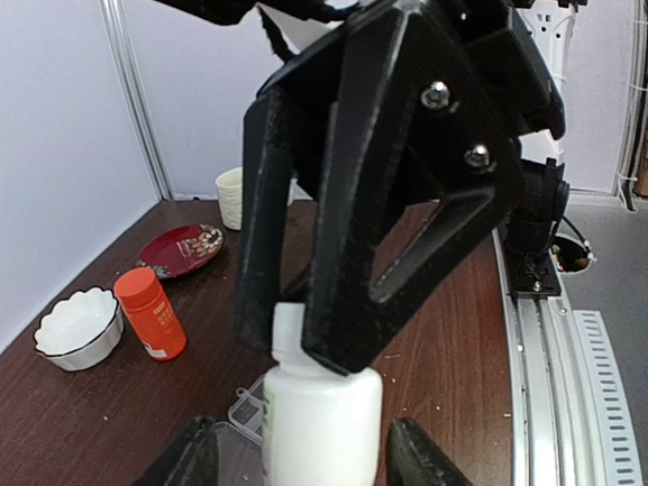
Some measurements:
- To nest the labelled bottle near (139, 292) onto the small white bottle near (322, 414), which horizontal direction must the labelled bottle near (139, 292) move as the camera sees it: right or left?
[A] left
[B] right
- [B]
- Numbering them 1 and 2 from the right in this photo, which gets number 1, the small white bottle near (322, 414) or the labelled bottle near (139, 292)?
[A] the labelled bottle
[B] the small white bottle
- [B]
